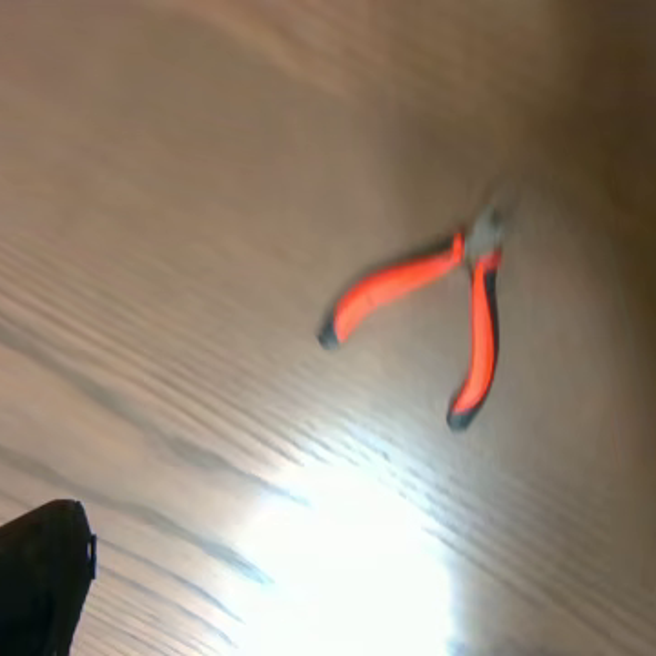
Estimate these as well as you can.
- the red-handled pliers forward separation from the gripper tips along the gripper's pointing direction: 0.200 m
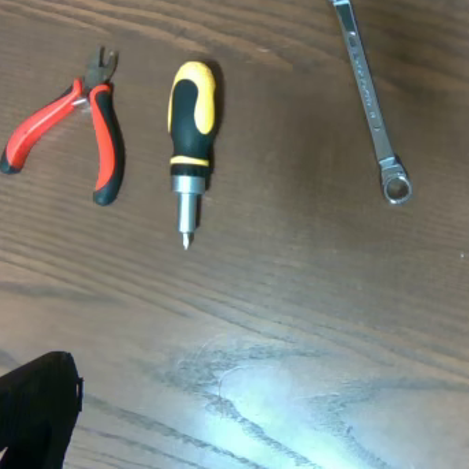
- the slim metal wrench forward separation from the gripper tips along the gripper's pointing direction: 0.204 m
